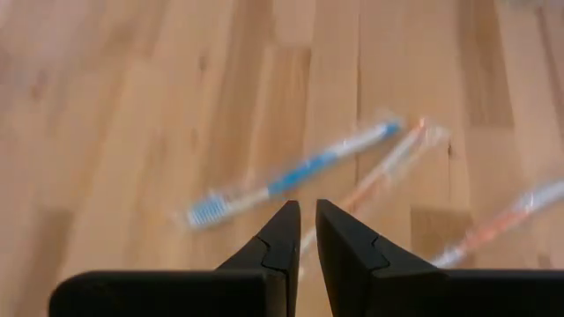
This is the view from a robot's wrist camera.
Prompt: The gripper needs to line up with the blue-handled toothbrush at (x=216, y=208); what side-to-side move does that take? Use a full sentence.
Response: To line the gripper up with the blue-handled toothbrush at (x=216, y=208), it needs to move 63 mm left.

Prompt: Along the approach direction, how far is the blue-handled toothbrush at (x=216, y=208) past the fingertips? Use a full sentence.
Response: The axial distance from the jaws to the blue-handled toothbrush at (x=216, y=208) is 101 mm.

